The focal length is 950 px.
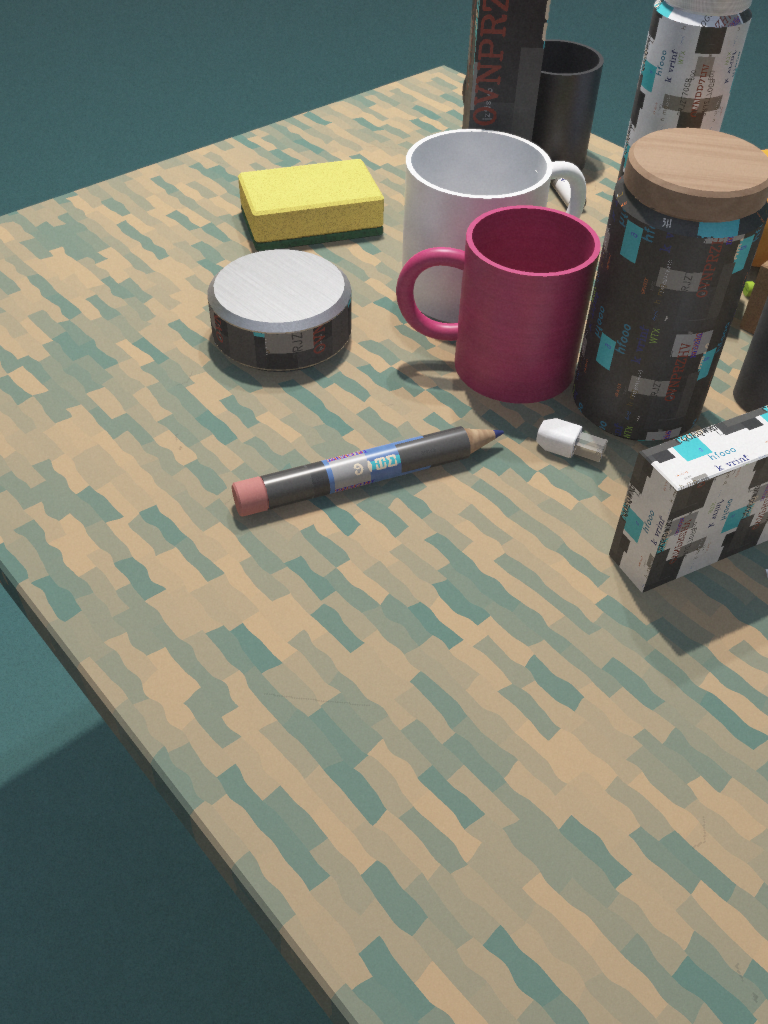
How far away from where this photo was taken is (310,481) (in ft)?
1.567

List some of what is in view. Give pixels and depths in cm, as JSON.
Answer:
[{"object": "can", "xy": [280, 310], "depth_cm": 54.4}, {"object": "jar", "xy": [669, 280], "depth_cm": 44.7}]

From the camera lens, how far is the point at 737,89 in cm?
237.3

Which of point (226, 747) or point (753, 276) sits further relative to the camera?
point (753, 276)

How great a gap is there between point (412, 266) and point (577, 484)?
15.0 cm

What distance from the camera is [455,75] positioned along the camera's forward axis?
0.862 metres

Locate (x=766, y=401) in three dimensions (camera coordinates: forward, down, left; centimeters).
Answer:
(53.2, -6.2, -21.4)

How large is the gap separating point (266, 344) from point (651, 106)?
0.325 metres

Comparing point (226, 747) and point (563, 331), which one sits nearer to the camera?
point (226, 747)

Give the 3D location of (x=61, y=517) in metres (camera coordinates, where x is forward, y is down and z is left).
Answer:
(0.478, 0.003, 0.162)

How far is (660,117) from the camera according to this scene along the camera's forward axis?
2.123ft

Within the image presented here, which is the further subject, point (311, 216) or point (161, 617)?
point (311, 216)

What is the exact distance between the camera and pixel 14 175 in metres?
1.995

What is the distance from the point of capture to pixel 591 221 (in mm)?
689

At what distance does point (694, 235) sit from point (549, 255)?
13.0cm

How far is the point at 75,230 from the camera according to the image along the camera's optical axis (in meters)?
0.665

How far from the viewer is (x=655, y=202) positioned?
1.412 ft

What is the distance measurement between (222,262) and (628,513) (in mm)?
344
